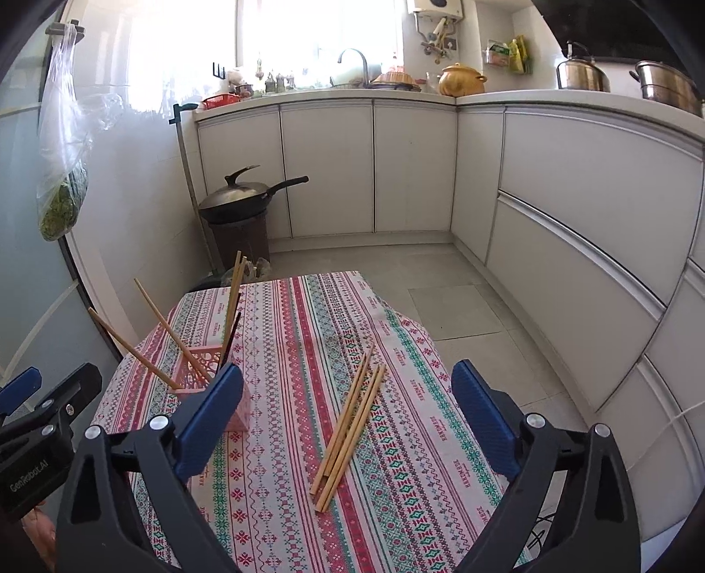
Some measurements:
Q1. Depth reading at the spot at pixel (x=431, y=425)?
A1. about 0.315 m

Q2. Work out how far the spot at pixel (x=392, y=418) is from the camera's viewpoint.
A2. about 0.332 m

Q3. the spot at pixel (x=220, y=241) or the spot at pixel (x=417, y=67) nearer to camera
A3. the spot at pixel (x=220, y=241)

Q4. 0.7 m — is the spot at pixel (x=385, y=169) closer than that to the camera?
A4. no

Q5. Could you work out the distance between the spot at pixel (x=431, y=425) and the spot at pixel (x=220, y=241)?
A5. about 1.023 m

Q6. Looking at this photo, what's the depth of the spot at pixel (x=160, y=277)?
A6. about 0.777 m

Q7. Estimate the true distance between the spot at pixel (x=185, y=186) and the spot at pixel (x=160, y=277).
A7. about 0.417 m

